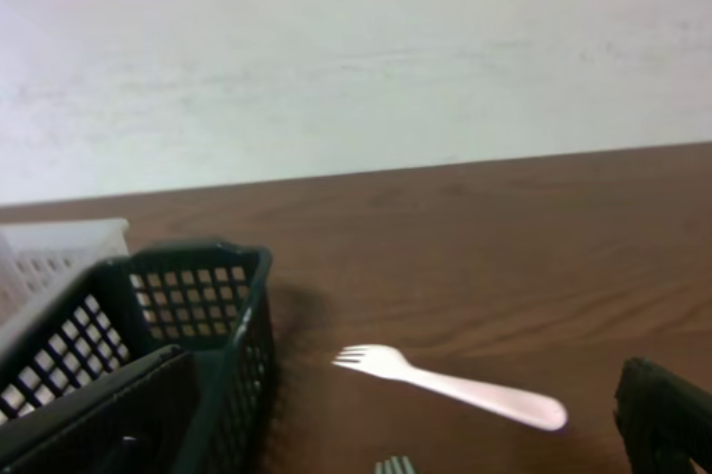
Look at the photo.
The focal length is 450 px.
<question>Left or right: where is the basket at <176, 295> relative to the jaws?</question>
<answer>left</answer>
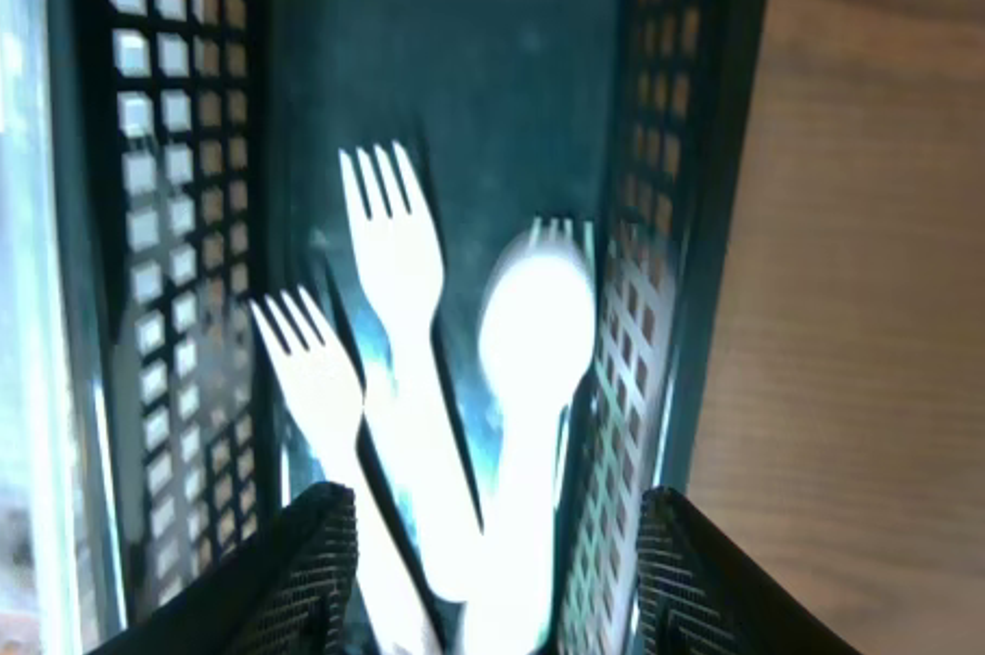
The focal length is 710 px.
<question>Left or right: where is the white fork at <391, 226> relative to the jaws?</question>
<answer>left</answer>
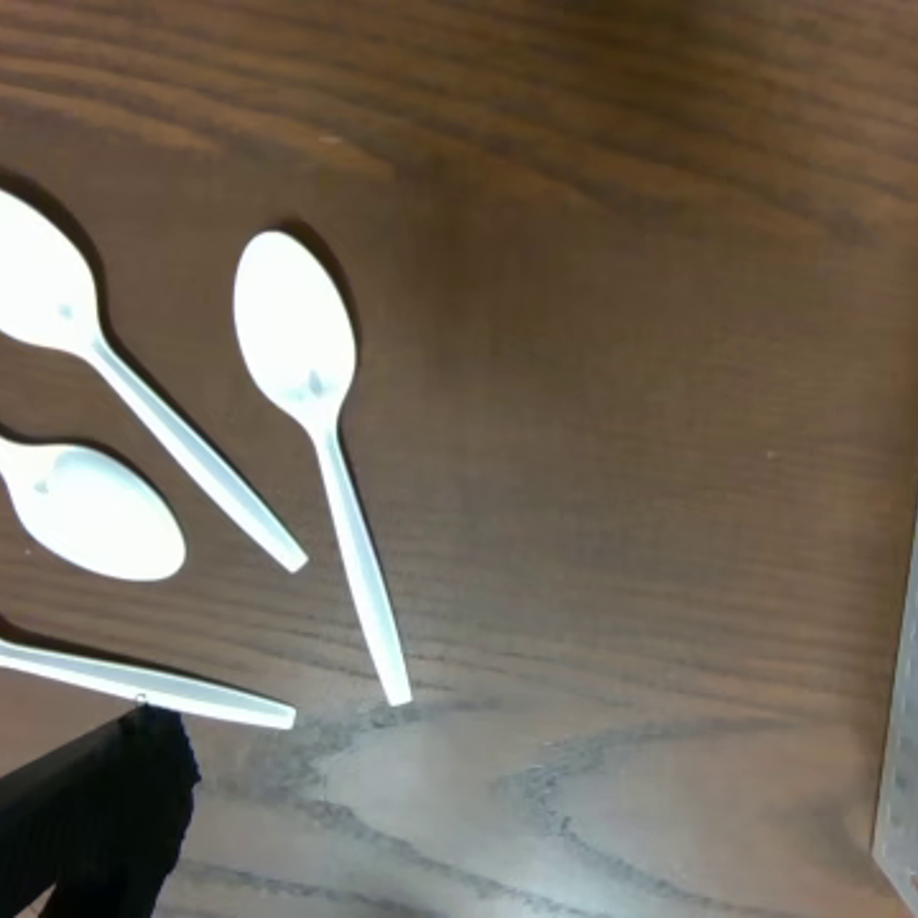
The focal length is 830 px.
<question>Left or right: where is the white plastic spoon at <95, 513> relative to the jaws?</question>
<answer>left</answer>
